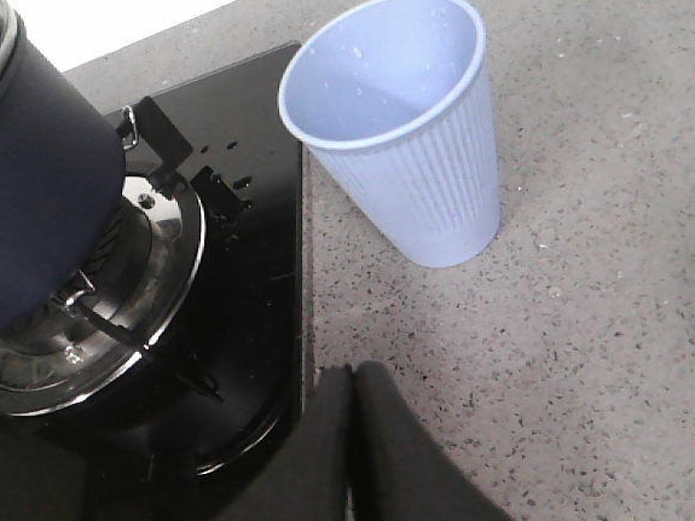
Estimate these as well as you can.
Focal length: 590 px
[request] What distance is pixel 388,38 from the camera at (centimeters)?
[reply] 25.6 cm
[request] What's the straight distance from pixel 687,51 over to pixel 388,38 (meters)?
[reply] 0.168 m
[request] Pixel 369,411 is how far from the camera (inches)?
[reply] 3.7 in
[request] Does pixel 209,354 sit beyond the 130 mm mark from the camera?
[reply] yes
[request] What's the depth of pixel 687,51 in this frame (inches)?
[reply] 12.1 in
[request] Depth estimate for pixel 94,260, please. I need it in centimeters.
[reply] 32.5 cm
